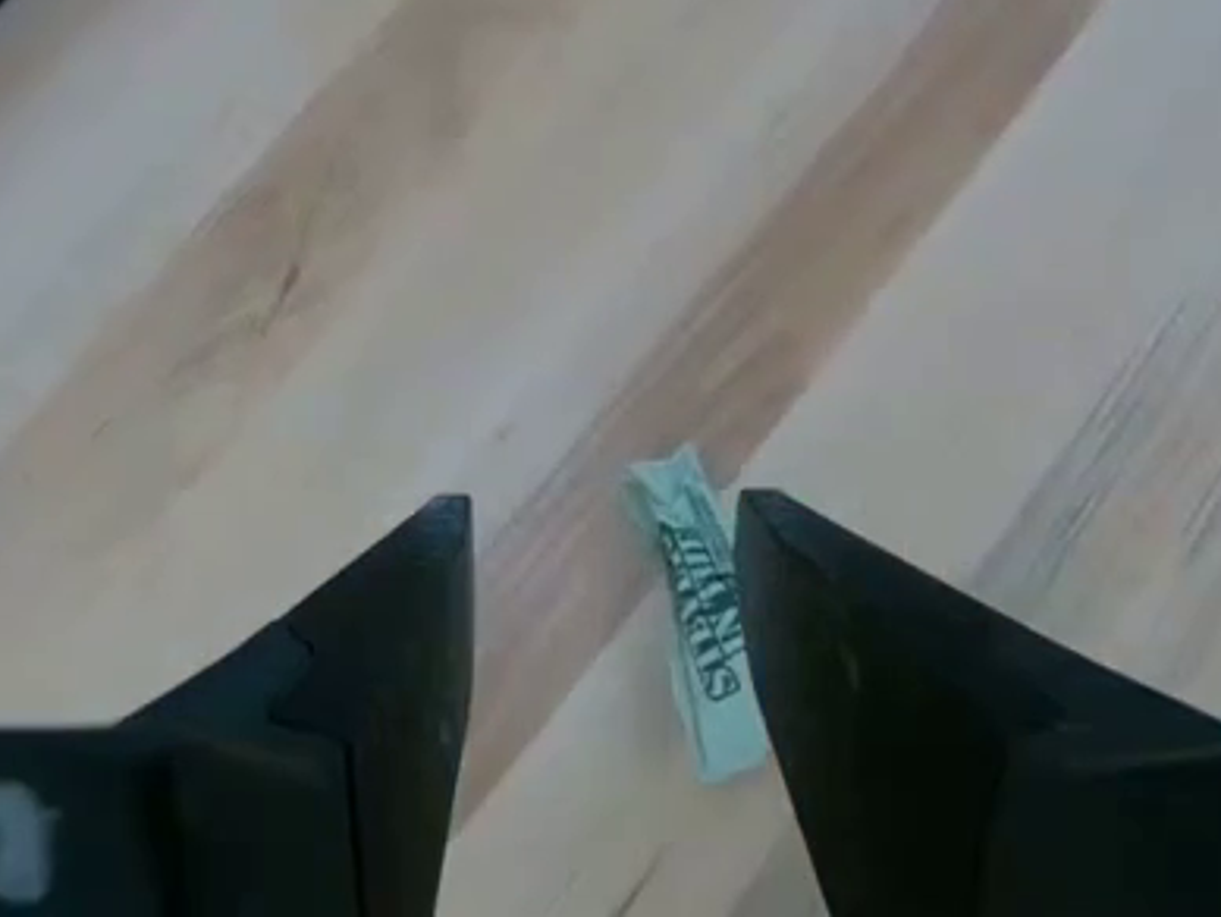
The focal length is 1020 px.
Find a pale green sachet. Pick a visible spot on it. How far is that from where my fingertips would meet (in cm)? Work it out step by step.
Where the fingertips would meet: pixel (616, 540), depth ≈ 11.0 cm
Pale green sachet: pixel (673, 497), depth ≈ 19.3 cm
Ahead = object depth - fingertip depth = 19.3 - 11.0 = 8.3 cm
Right of the fingertips ≈ 1.9 cm
Down from the fingertips ≈ 0.7 cm
Distance = √(ahead² + right² + down²) = √(8.3² + 1.9² + 0.7²) = 8.5 cm
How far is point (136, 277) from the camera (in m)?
0.233
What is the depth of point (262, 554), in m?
0.206
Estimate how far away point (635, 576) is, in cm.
19.1
